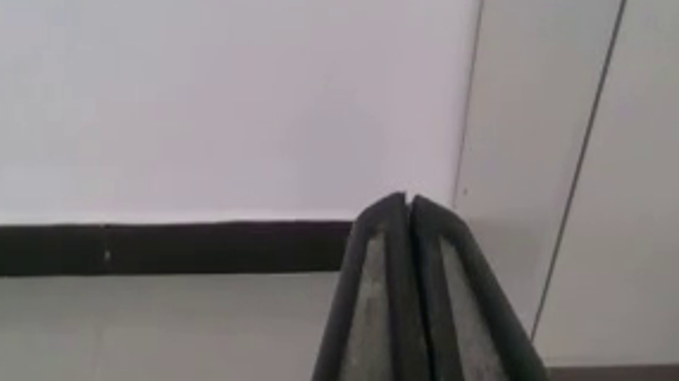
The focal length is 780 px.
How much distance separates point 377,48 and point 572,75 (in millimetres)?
300

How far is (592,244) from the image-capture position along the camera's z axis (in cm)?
60.0

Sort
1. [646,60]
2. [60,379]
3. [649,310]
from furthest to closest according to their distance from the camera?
[60,379], [649,310], [646,60]

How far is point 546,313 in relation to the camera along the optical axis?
64.3 centimetres

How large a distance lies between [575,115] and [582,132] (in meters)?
0.013

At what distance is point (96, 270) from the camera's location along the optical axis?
0.922 metres

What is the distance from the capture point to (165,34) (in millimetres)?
782

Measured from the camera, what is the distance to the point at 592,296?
2.086 ft

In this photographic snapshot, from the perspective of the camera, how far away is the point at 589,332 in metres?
0.665

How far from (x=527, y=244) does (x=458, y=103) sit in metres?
0.254

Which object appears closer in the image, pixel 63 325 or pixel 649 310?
pixel 649 310

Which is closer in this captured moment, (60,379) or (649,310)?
(649,310)

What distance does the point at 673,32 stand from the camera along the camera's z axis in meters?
0.498

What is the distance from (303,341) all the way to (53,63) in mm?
393

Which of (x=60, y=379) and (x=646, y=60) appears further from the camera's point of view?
(x=60, y=379)

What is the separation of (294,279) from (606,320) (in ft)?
1.325

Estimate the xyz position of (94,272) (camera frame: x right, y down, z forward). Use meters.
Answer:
(-0.297, 0.099, 0.923)

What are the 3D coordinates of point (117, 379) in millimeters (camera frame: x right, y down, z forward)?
(-243, 206, 826)

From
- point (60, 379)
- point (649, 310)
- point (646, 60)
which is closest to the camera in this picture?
point (646, 60)

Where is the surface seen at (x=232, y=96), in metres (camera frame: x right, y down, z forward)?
(-0.115, -0.097, 0.823)

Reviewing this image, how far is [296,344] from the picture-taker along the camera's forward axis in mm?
872

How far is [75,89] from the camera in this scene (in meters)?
0.806

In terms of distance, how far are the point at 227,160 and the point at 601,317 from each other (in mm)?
433
